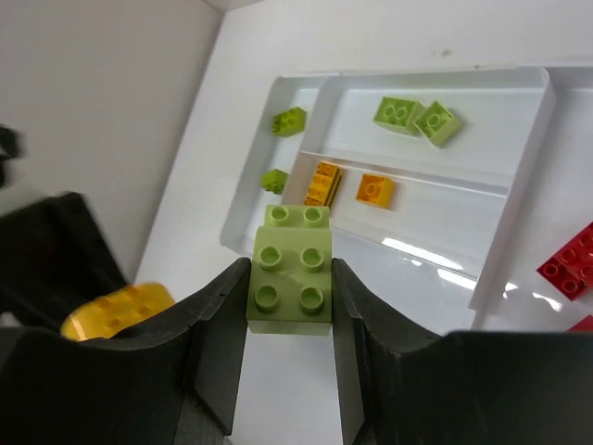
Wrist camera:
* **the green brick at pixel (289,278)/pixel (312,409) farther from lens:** pixel (312,409)
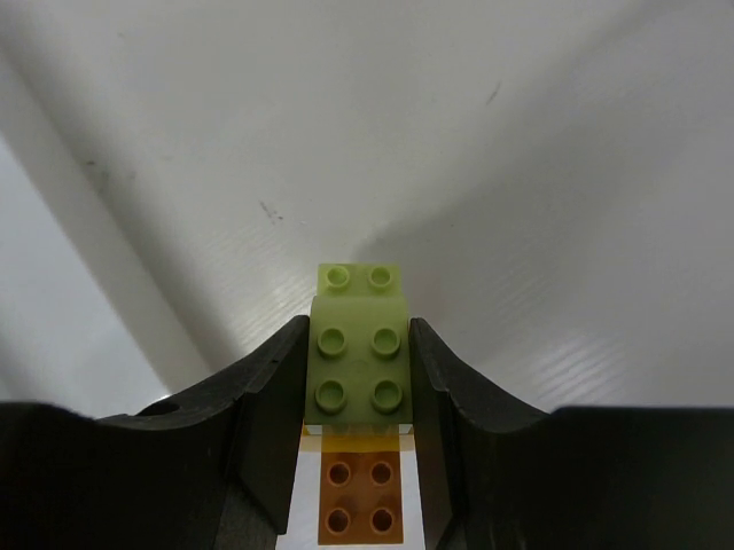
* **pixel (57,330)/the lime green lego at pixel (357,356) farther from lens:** pixel (57,330)
